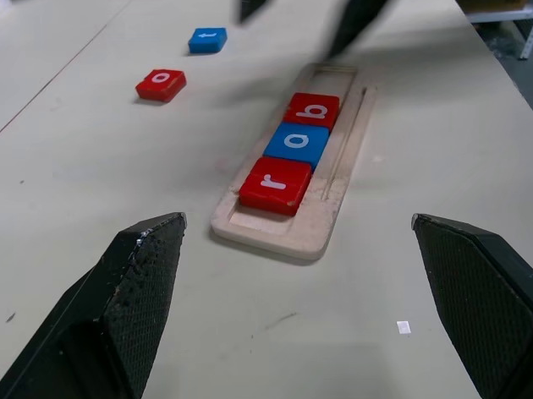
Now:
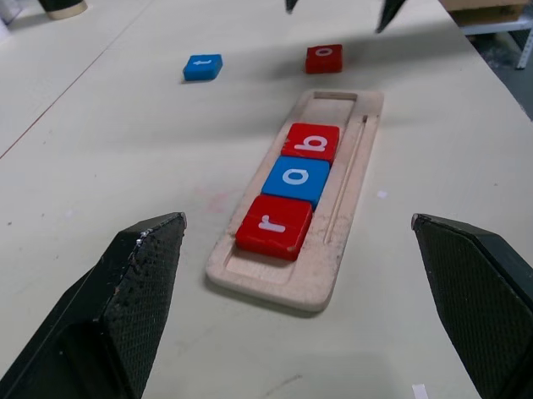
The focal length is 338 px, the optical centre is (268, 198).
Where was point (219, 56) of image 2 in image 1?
[224, 29]
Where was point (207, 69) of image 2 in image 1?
[212, 42]
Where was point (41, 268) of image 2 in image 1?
[54, 222]
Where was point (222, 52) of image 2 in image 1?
[226, 26]
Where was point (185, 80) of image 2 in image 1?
[190, 52]
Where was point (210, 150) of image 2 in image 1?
[214, 117]
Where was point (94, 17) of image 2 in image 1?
out of view
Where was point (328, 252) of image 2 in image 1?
[325, 208]
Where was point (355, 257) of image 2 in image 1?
[350, 213]
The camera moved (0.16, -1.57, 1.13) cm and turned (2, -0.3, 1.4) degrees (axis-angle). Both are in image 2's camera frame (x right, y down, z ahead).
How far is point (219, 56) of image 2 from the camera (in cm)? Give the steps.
Same point in image 1: (224, 29)
Lens distortion: small
Without the rotation = (224, 29) rotated by (-2, 0.3, -1.4) degrees = (223, 45)
Shift in y = 45 - 56 = -11 px
Pixels from centre = 45 - 198 = -153 px
Depth = (focal length * move down - pixels from centre * move ahead) / shift = (338 * (-1.57) - (-153) * 1.13) / (-11) = (-530.66 - (-172.89)) / (-11) = -357.77 / (-11) = 32.5 cm
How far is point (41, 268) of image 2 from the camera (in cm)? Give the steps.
Same point in image 1: (54, 222)
Lens distortion: small
Without the rotation = (54, 222) rotated by (-2, 0.3, -1.4) degrees = (57, 239)
Shift in y = 239 - 268 = -29 px
Pixels from centre = 239 - 198 = 41 px
Depth = (focal length * move down - pixels from centre * move ahead) / shift = (338 * (-1.57) - 41 * 1.13) / (-29) = (-530.66 - 46.33) / (-29) = -576.99 / (-29) = 19.9 cm
